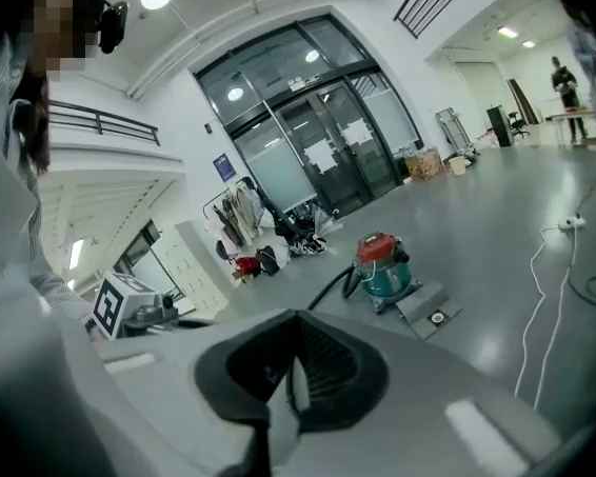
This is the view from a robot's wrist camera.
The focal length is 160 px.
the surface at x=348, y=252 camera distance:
1.862 m
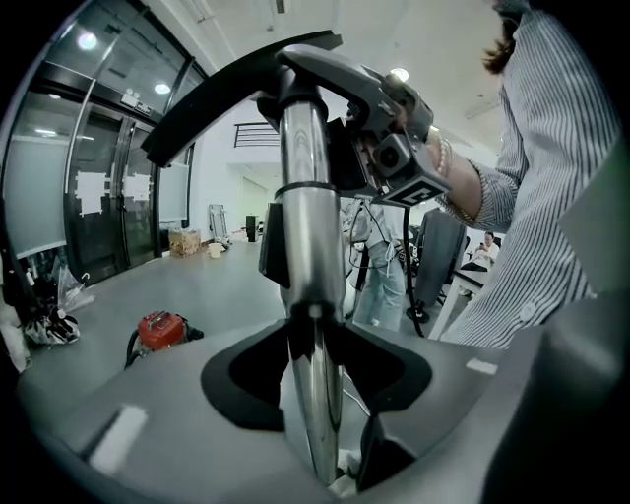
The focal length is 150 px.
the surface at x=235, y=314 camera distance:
1.282 m
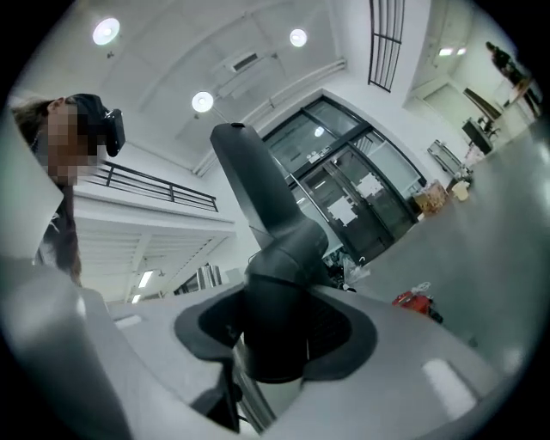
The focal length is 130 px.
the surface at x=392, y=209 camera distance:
2.363 m
